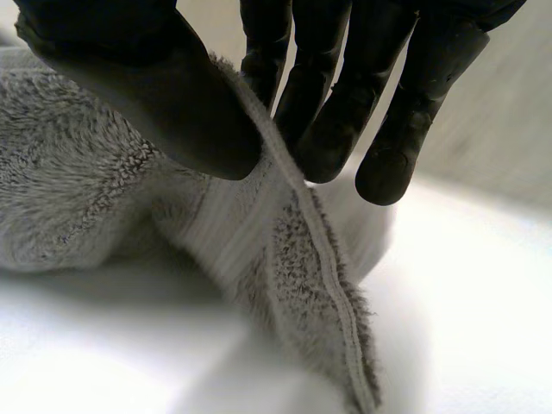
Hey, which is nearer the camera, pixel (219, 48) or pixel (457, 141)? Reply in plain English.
Of pixel (457, 141) and pixel (219, 48), the one nearer the lens is pixel (457, 141).
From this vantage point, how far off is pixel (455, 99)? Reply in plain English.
In this image, the depth of pixel (455, 99) is roughly 0.552 metres.
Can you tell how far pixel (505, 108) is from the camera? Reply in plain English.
Looking through the camera, pixel (505, 108) is about 0.519 metres away.
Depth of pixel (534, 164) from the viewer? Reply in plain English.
Pixel (534, 164) is at a depth of 0.519 metres.
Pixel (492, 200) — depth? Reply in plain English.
In this image, the depth of pixel (492, 200) is roughly 0.526 metres.
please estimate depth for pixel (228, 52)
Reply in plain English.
Pixel (228, 52) sits 0.762 metres from the camera.
